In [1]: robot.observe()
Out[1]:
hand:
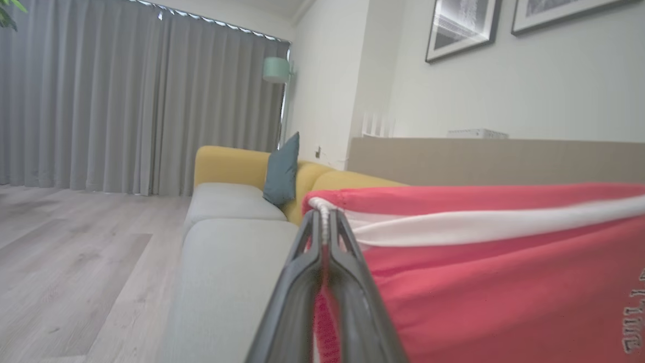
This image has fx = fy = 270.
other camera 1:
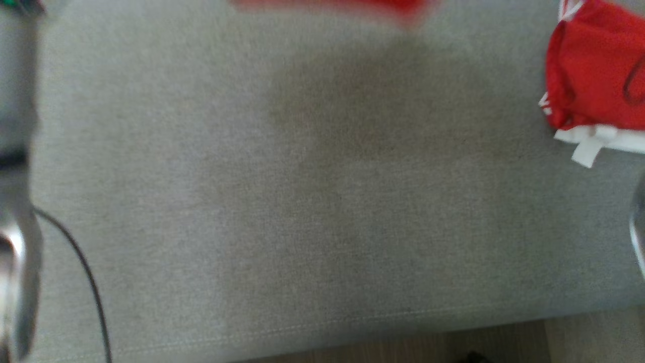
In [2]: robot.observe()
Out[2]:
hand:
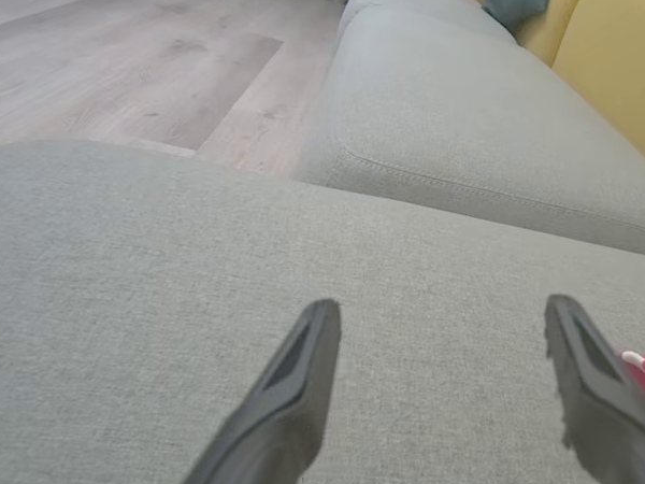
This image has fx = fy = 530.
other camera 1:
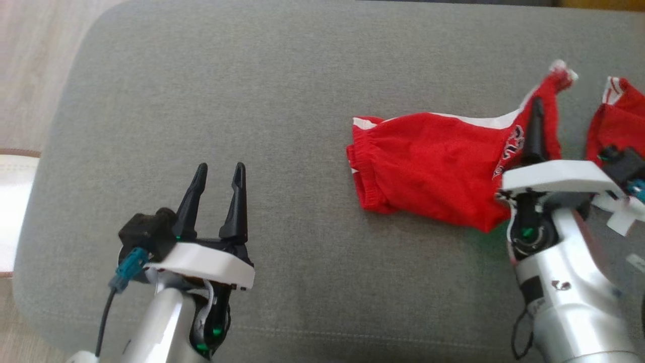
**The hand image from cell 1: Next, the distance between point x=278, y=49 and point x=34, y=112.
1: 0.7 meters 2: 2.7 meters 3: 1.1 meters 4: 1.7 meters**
2: 2.7 meters

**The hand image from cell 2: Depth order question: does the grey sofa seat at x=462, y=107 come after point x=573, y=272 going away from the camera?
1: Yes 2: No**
1: Yes

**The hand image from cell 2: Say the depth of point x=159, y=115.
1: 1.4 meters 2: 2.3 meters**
1: 1.4 meters

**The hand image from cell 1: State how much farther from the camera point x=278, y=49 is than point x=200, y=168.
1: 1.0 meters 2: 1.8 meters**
1: 1.0 meters

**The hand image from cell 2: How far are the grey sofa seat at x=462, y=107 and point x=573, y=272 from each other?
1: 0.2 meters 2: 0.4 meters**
2: 0.4 meters

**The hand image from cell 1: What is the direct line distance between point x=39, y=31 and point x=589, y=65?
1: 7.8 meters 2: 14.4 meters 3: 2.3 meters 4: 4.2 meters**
4: 4.2 meters

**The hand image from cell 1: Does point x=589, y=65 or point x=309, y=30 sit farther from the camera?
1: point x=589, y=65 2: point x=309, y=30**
2: point x=309, y=30

